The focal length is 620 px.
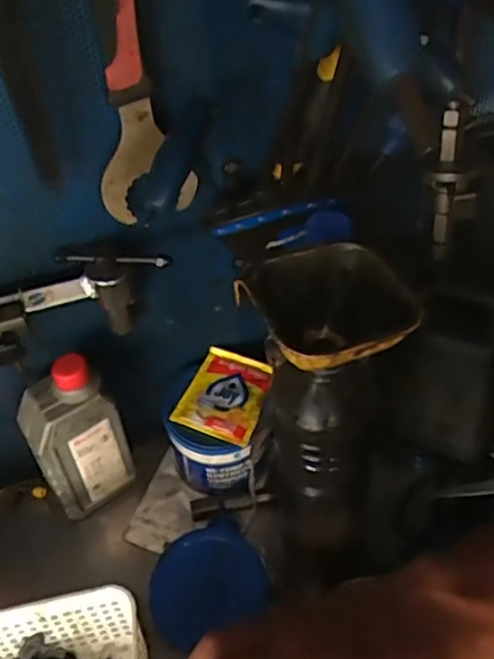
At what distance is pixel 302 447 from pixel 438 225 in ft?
0.849

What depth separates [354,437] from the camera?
0.451 meters

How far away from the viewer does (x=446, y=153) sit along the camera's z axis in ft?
1.751

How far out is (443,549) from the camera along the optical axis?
0.594 metres

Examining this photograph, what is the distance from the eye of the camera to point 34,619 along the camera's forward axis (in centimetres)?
50.5

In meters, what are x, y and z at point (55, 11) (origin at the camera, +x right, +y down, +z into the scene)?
(-0.125, -0.208, 0.382)

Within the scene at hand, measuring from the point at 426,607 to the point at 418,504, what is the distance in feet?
1.117

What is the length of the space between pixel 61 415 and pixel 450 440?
368mm

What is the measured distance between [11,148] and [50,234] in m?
0.077

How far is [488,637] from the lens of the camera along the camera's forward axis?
12.08 inches

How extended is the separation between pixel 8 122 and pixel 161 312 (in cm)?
23.4

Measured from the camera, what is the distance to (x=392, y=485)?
662 mm

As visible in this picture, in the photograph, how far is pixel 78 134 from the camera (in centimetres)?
43.6

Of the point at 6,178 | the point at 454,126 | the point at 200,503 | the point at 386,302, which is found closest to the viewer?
the point at 386,302

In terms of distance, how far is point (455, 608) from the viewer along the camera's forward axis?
31.2 centimetres

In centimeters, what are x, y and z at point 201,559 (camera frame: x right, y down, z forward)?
(-4.3, 21.7, 60.4)

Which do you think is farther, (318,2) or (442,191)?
(442,191)

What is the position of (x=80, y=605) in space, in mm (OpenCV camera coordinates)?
(-133, 219, 506)

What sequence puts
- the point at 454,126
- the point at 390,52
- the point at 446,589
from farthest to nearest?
the point at 454,126
the point at 390,52
the point at 446,589

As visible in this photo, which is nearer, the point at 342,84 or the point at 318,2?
the point at 318,2

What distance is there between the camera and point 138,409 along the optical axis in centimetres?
67.2

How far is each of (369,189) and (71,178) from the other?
10.13 inches

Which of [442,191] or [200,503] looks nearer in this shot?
[442,191]
